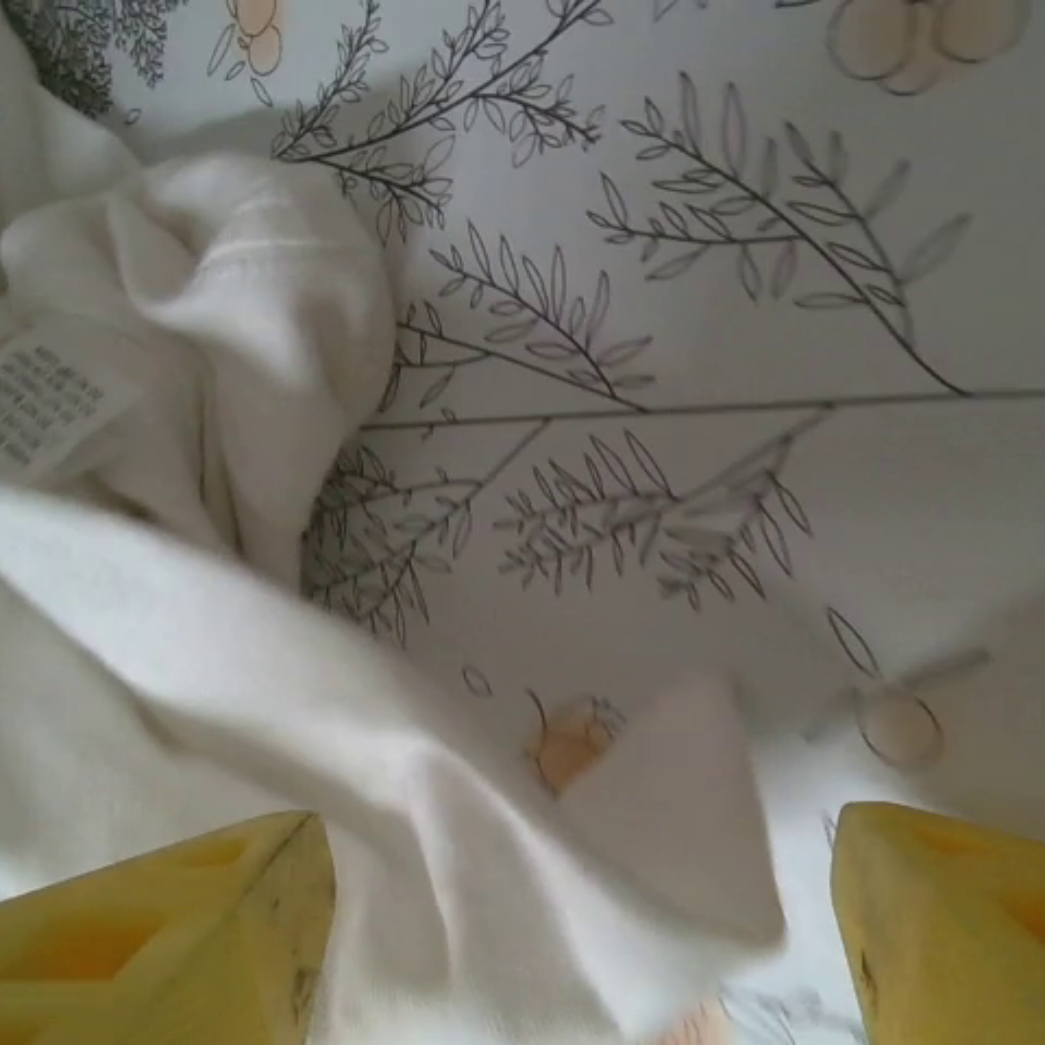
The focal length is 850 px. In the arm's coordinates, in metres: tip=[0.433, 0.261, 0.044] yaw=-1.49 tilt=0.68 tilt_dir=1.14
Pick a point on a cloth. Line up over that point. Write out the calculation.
Cloth: at (675, 839)
Where the gripper would land: (669, 781)
Gap right in the picture ≈ 0.004 m
Gap up in the picture ≈ -0.006 m
Picture right, in the arm's axes = (cos(yaw), sin(yaw)) = (cos(-1.49), sin(-1.49)) = (0.081, -0.997)
Picture up, in the arm's axes = (-sin(yaw), cos(yaw)) = (0.997, 0.081)
Move = gap right * picture right + gap up * picture up = 0.004 * (0.081, -0.997) + (-0.006) * (0.997, 0.081) = (-0.006, -0.004) m
Goal = tip + move = (0.433, 0.261) + (-0.006, -0.004) = (0.427, 0.257) m
Length of the move = sqrt((-0.006)^2 + (-0.004)^2) = 0.007 m
Lined up already (within 0.02 m)? 0.007 < 0.02, so yes
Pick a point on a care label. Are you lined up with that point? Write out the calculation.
Care label: at (22, 403)
Where the gripper would land: (669, 781)
Gap right in the picture ≈ -0.091 m
Gap up in the picture ≈ 0.050 m
Picture right, in the arm's axes = (cos(yaw), sin(yaw)) = (cos(-1.49), sin(-1.49)) = (0.081, -0.997)
Picture up, in the arm's axes = (-sin(yaw), cos(yaw)) = (0.997, 0.081)
Move = gap right * picture right + gap up * picture up = -0.091 * (0.081, -0.997) + 0.050 * (0.997, 0.081) = (0.042, 0.095) m
Goal = tip + move = (0.433, 0.261) + (0.042, 0.095) = (0.475, 0.356) m
Length of the move = sqrt(0.042^2 + 0.095^2) = 0.104 m
Lined up (within 0.02 m)? 0.104 >= 0.02, so no
